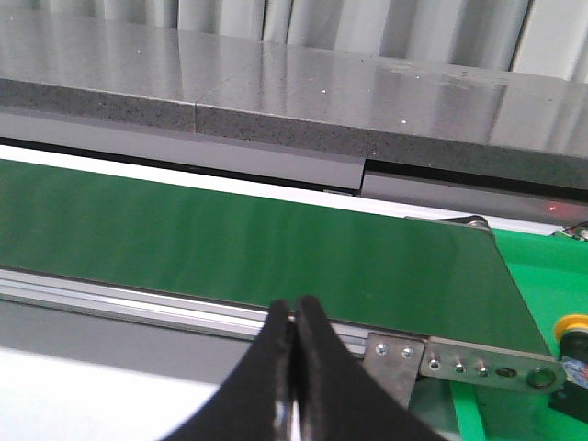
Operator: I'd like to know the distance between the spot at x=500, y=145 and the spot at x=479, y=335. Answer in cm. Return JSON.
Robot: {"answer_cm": 32.5}
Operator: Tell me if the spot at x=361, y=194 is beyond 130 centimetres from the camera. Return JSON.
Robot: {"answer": false}
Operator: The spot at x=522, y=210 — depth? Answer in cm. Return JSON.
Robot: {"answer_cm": 58.1}
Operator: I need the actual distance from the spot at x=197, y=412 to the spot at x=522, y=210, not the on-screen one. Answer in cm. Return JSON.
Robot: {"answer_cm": 60.0}
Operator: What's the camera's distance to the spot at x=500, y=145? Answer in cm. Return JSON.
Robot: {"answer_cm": 53.4}
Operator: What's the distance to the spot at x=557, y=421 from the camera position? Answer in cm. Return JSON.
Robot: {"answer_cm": 31.1}
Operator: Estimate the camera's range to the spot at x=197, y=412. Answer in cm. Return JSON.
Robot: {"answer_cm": 6.8}
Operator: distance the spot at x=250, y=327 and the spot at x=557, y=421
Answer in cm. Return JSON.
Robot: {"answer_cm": 22.1}
